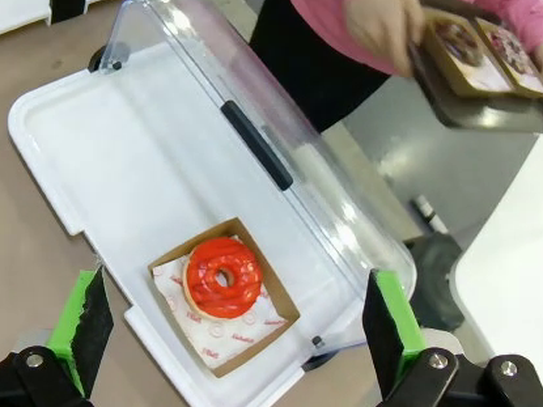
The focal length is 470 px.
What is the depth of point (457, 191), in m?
2.234
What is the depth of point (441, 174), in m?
2.239
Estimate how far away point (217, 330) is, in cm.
51.1
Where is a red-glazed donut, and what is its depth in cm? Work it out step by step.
Position in the image: (228, 258)
Edge pixels: (222, 237), (222, 318)
Size in the image = 318 - 237 = 81 px
Actual size ≈ 9.2 cm
Distance = focal length × actual size / size in the image = 470 × 9.2 / 81 = 53.4 cm
